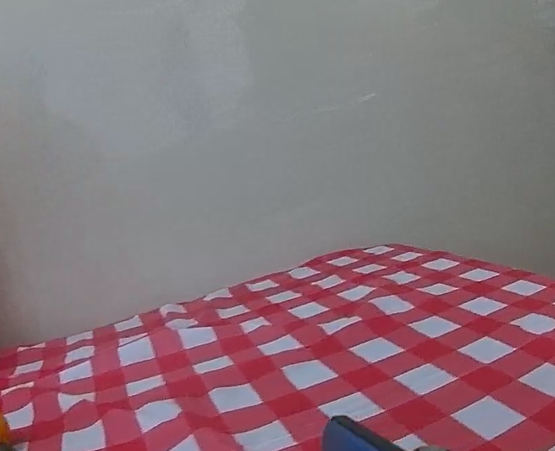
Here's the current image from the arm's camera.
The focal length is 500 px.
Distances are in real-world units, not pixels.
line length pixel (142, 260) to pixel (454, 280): 352 millimeters.
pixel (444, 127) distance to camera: 739 millimeters.
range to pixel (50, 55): 539 millimeters.
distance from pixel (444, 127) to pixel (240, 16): 338 millimeters.
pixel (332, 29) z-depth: 668 millimeters.
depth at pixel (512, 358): 306 millimeters.
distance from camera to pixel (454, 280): 482 millimeters.
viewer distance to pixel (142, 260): 588 millimeters.
